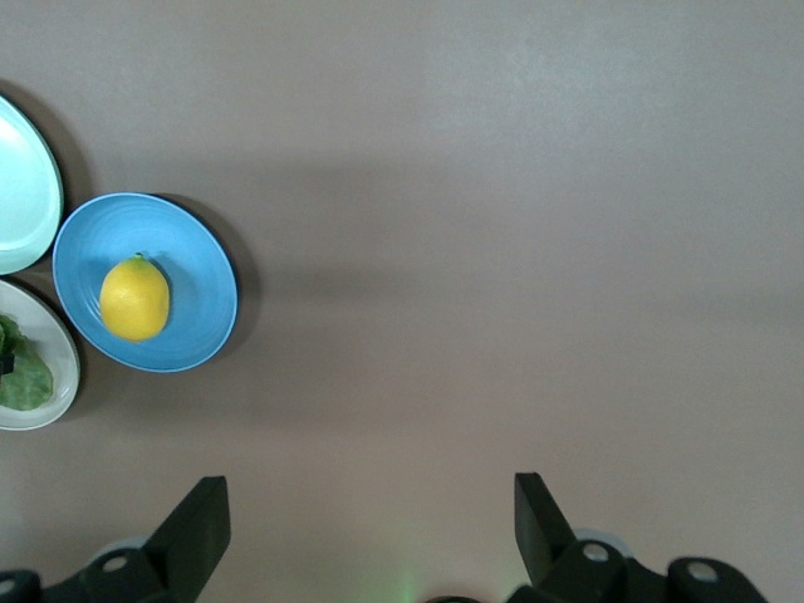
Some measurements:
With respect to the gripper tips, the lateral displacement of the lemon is 253 millimeters to the left.
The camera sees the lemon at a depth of 477 millimeters.
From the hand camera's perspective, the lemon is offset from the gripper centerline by 32 millimeters up.
